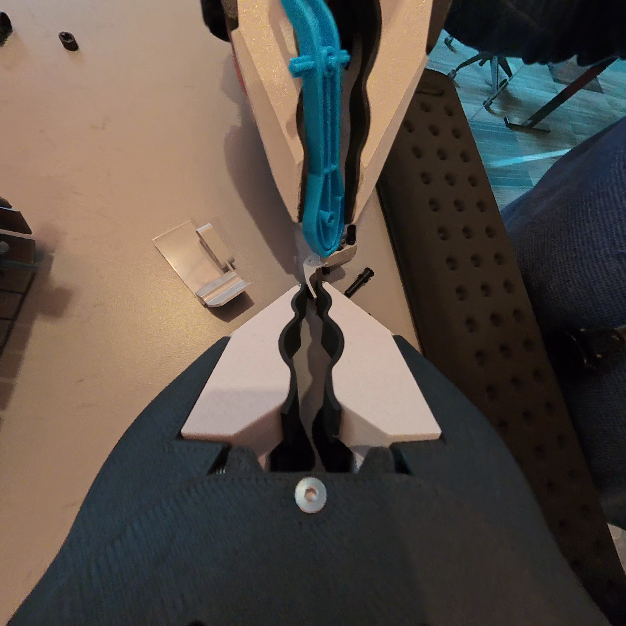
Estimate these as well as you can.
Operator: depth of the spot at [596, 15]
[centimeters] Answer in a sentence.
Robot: The depth is 20.7 cm.
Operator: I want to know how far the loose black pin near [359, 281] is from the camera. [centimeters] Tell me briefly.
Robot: Approximately 16.9 cm.
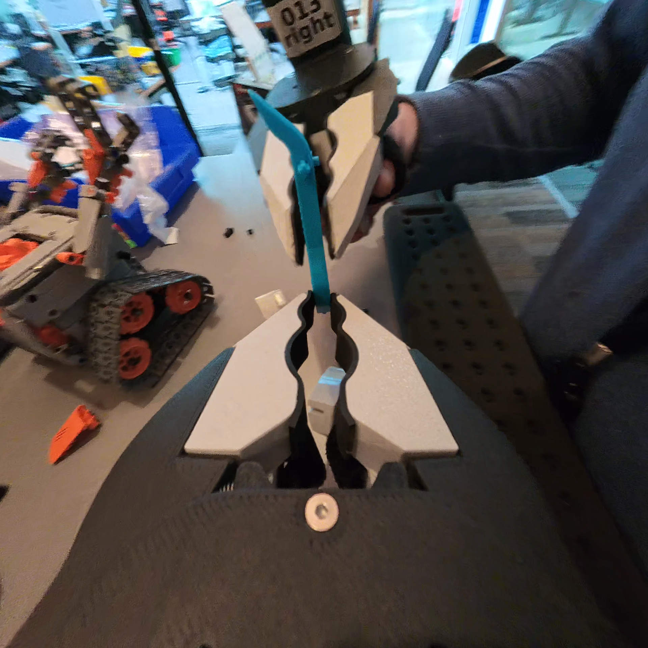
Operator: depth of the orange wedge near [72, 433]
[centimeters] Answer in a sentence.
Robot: The depth is 22.2 cm.
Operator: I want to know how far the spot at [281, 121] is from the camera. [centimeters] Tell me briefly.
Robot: Approximately 9.7 cm.
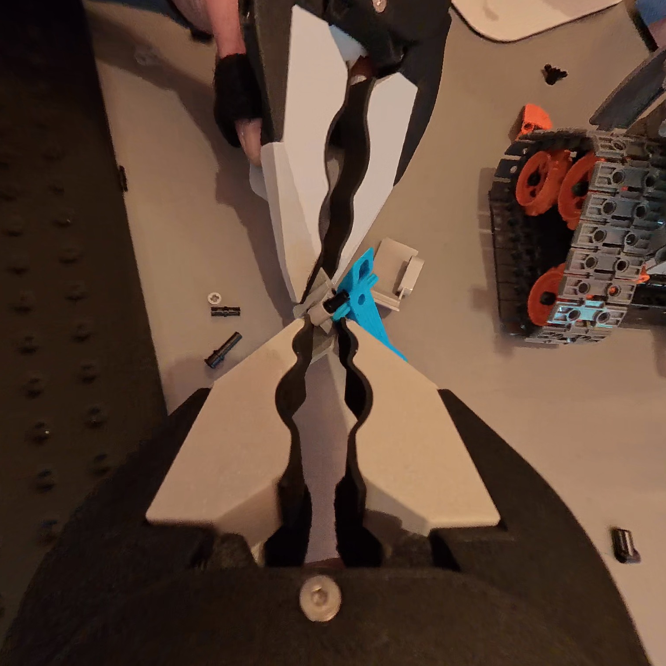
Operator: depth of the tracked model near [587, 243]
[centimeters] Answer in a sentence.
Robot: The depth is 17.0 cm.
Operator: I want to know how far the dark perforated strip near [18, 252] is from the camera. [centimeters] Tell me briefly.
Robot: Approximately 17.9 cm.
